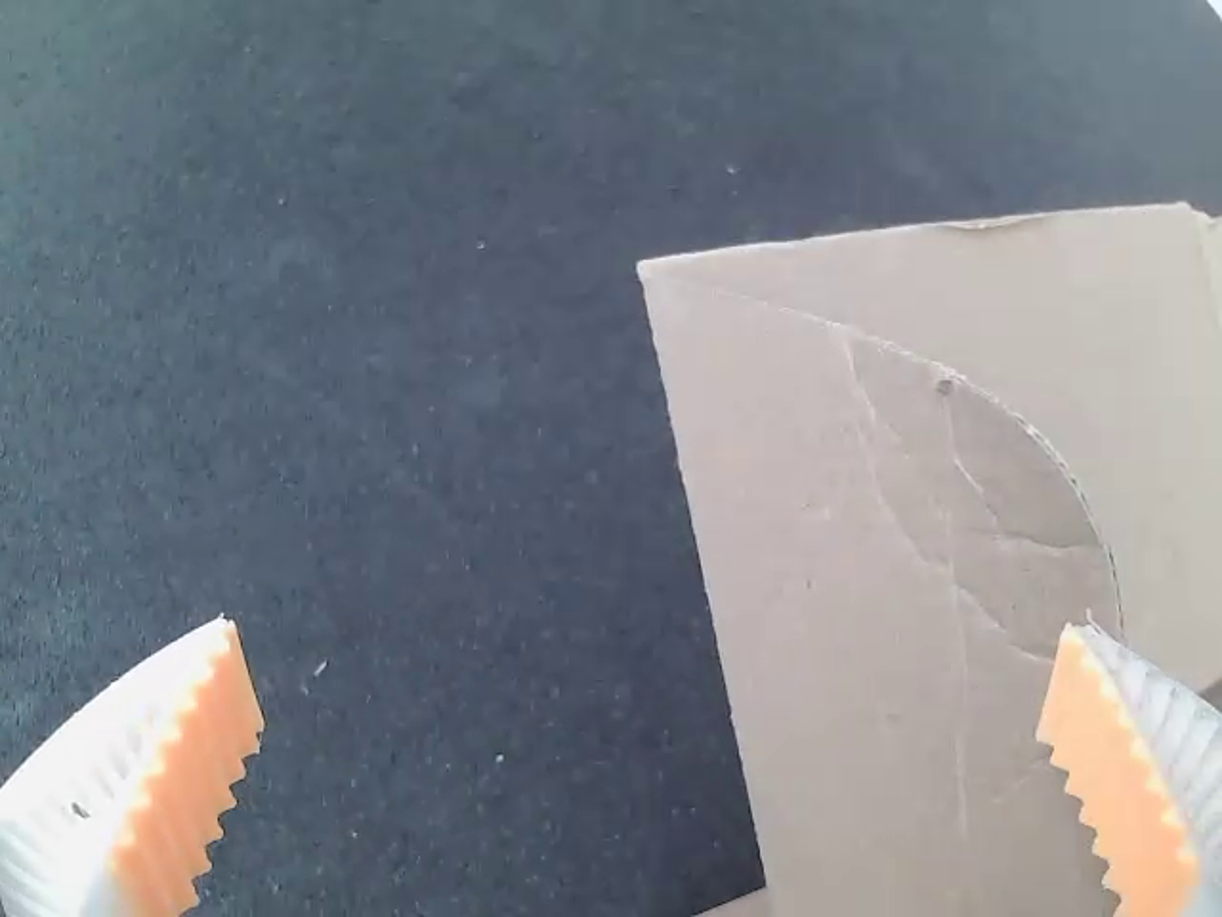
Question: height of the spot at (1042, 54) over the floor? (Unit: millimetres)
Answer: approx. 0 millimeters

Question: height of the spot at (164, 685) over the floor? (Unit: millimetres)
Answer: approx. 161 millimeters

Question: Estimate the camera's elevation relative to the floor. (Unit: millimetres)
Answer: approx. 280 millimeters

